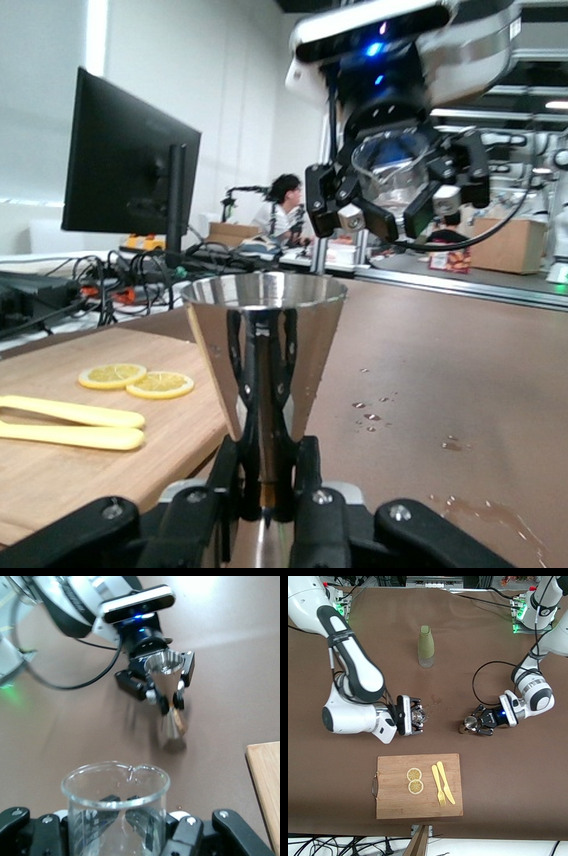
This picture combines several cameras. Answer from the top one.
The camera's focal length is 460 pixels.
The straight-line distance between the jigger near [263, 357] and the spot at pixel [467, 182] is 295 millimetres.
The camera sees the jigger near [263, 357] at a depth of 112 millimetres.
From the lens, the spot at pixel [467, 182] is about 350 millimetres away.
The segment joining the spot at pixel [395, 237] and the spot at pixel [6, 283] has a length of 517 millimetres.
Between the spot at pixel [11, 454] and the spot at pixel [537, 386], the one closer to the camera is the spot at pixel [11, 454].
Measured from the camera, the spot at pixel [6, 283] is 609 millimetres away.
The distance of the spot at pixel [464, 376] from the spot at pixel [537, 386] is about 93 millimetres.
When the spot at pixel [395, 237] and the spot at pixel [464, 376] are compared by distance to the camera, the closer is the spot at pixel [395, 237].
